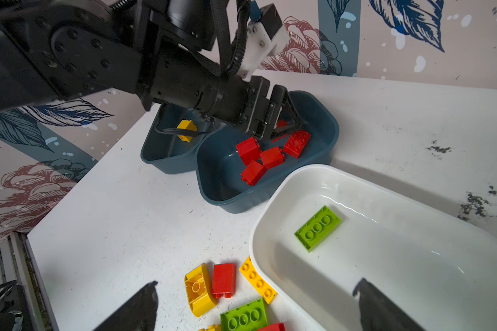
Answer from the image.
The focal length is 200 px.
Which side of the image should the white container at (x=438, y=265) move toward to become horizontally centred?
left
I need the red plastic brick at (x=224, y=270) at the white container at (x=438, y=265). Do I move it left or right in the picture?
right
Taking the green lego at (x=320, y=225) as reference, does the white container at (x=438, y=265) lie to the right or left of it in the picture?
right
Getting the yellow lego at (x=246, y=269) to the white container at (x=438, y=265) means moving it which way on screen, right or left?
right
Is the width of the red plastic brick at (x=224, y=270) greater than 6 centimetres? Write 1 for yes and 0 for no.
0
